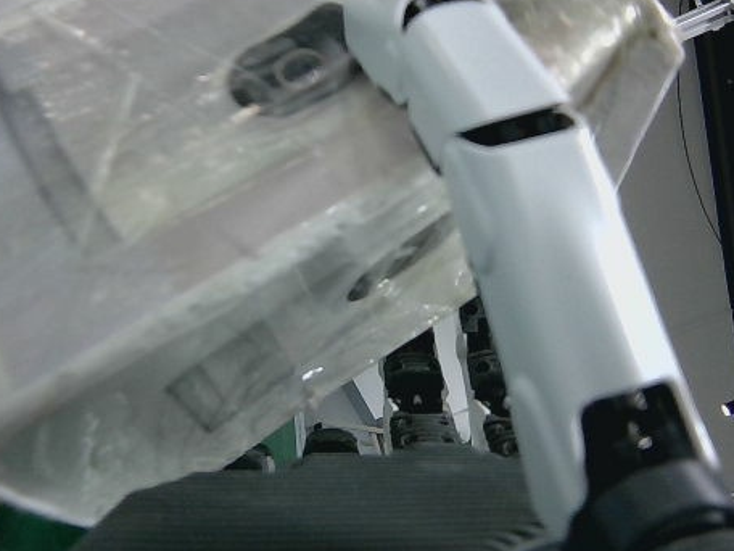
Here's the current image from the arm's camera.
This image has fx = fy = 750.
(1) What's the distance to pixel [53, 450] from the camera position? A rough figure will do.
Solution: Approx. 4 inches
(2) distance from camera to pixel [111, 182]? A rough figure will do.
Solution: Approx. 4 inches
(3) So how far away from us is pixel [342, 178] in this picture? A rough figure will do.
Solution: Approx. 4 inches
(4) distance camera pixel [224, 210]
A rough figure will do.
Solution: Approx. 4 inches
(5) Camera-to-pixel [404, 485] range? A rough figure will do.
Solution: Approx. 4 inches
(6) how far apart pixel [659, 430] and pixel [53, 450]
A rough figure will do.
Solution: Approx. 3 inches
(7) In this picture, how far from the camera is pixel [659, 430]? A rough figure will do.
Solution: Approx. 3 inches
